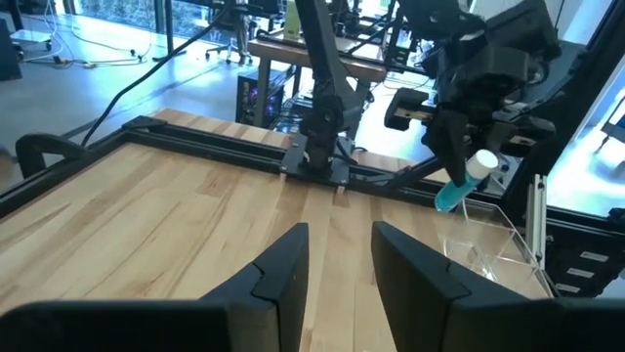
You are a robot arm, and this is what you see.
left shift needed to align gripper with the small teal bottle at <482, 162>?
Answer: no
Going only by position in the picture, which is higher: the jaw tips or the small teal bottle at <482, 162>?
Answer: the small teal bottle at <482, 162>
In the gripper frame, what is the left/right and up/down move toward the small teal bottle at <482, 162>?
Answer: right 158 millimeters; down 37 millimeters
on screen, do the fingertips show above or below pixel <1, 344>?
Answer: above
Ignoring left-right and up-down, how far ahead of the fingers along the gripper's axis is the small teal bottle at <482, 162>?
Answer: 207 millimeters
